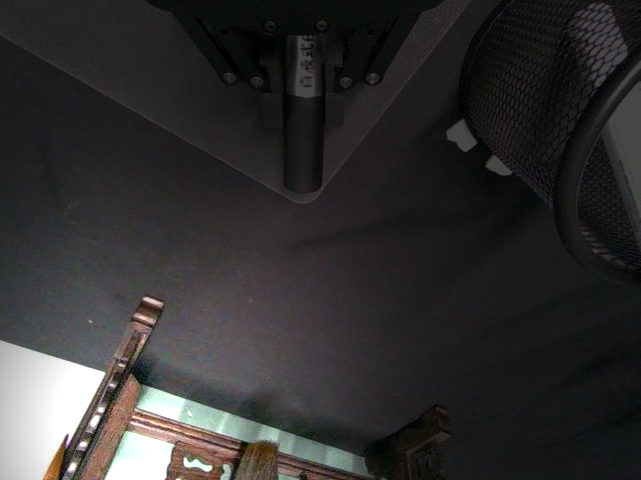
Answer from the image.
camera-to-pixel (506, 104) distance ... 5.5 inches
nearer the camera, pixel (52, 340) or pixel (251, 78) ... Pixel (251, 78)
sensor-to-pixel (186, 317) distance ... 10.5 inches
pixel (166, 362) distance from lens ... 11.7 inches
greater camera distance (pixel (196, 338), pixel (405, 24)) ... Pixel (196, 338)
